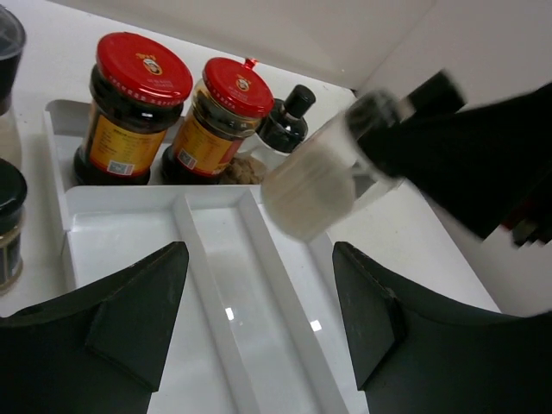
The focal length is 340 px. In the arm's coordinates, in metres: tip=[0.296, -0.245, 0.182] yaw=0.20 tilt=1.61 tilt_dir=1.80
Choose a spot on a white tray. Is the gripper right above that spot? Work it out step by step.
White tray: at (260, 342)
Where the gripper would land: (149, 358)
Error right in the picture ≈ 0.095 m
Error up in the picture ≈ 0.031 m
Picture right, in the arm's axes = (cos(yaw), sin(yaw)) = (cos(0.20), sin(0.20)) = (0.980, 0.199)
Picture up, in the arm's axes = (-sin(yaw), cos(yaw)) = (-0.199, 0.980)
Move = error right × picture right + error up × picture up = 0.095 × (0.980, 0.199) + 0.031 × (-0.199, 0.980) = (0.087, 0.049) m
New position = tip + move = (0.296, -0.245) + (0.087, 0.049) = (0.383, -0.196) m
Length of the move = √(0.087² + 0.049²) = 0.100 m
Lined up (within 0.02 m)? 0.100 ≥ 0.02, so no
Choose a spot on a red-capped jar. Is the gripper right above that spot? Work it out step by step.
Red-capped jar: at (141, 82)
Where the gripper would land: (149, 358)
Error right in the picture ≈ -0.077 m
Error up in the picture ≈ 0.120 m
Picture right, in the arm's axes = (cos(yaw), sin(yaw)) = (cos(0.20), sin(0.20)) = (0.980, 0.199)
Picture up, in the arm's axes = (-sin(yaw), cos(yaw)) = (-0.199, 0.980)
Move = error right × picture right + error up × picture up = -0.077 × (0.980, 0.199) + 0.120 × (-0.199, 0.980) = (-0.099, 0.102) m
New position = tip + move = (0.296, -0.245) + (-0.099, 0.102) = (0.197, -0.143) m
Length of the move = √((-0.099)² + 0.102²) = 0.142 m
Lined up (within 0.02 m)? 0.142 ≥ 0.02, so no
